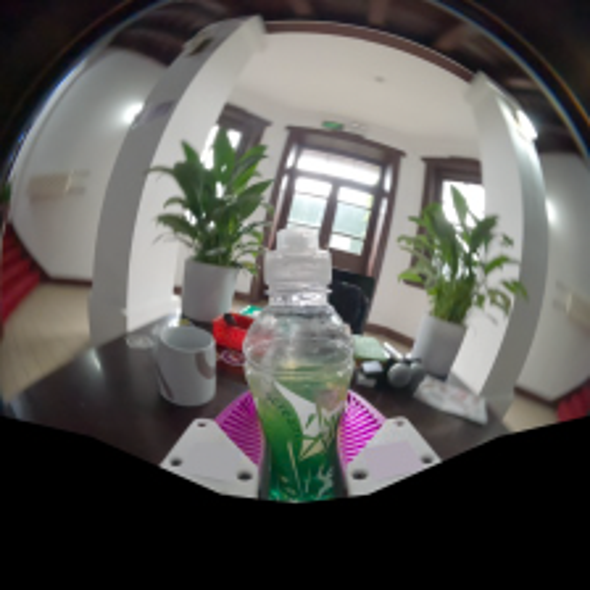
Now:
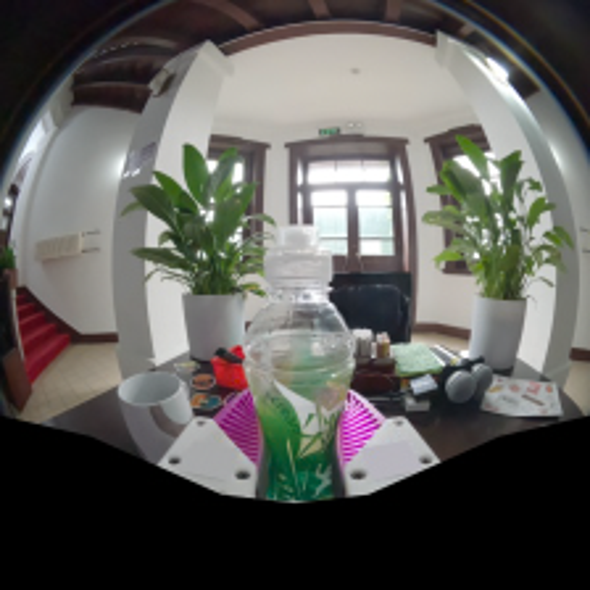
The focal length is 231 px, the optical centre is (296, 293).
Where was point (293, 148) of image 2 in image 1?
[293, 132]
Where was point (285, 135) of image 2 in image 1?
[289, 118]
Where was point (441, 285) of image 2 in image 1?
[396, 294]
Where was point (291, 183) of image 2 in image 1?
[281, 164]
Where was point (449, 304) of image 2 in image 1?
[402, 312]
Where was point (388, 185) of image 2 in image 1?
[373, 189]
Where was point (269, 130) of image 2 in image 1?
[275, 109]
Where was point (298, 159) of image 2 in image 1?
[295, 143]
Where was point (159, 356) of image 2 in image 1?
[131, 308]
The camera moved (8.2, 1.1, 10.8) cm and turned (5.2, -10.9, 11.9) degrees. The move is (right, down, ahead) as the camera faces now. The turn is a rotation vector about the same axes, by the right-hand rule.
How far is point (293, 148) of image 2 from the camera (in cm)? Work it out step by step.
Same point in image 1: (293, 132)
Lens distortion: too large to triangulate
Depth ≈ 323.2 cm
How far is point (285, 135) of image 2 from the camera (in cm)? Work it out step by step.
Same point in image 1: (289, 118)
Lens distortion: too large to triangulate
Depth ≈ 322.9 cm
